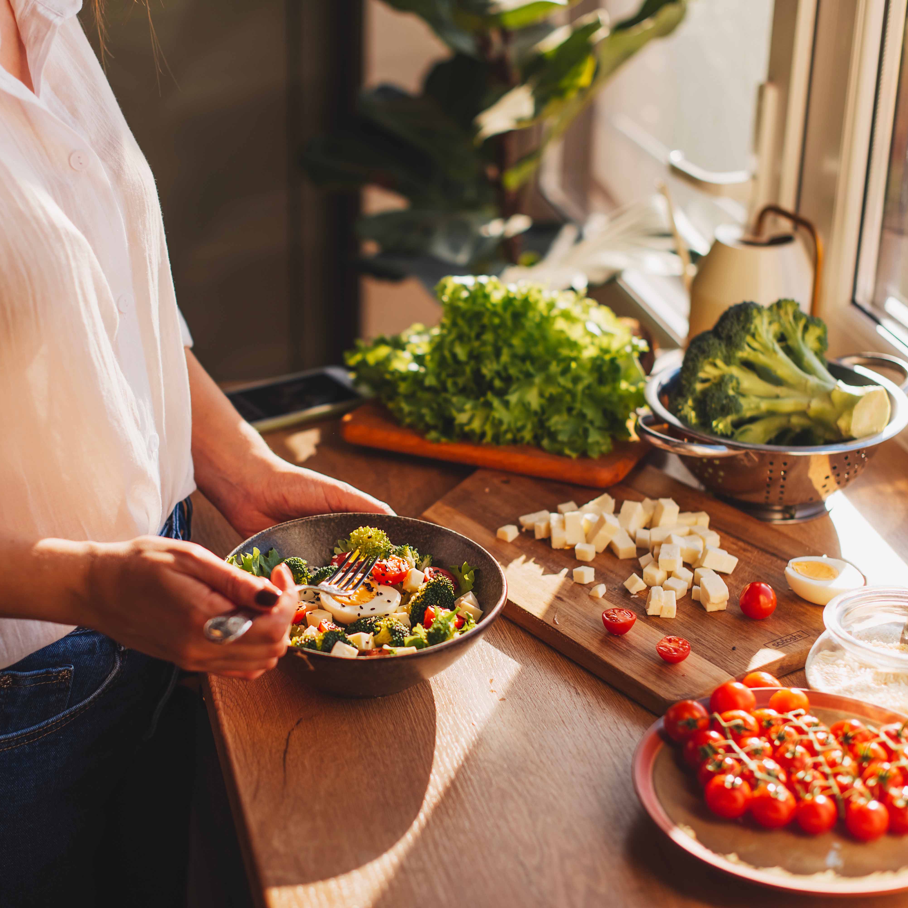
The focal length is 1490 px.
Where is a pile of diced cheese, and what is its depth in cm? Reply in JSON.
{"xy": [636, 534], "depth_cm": 131.0}
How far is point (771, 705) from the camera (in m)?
1.041
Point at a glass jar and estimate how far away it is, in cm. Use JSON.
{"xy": [906, 654], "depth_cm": 105.2}
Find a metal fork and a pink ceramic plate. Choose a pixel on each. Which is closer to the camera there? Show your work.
Metal fork: pixel (329, 586), depth: about 115.8 cm
Pink ceramic plate: pixel (833, 846), depth: about 95.2 cm
Depths: 95.2 < 115.8
Closer: pink ceramic plate
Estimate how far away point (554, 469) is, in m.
1.436
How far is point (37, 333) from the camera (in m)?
1.011
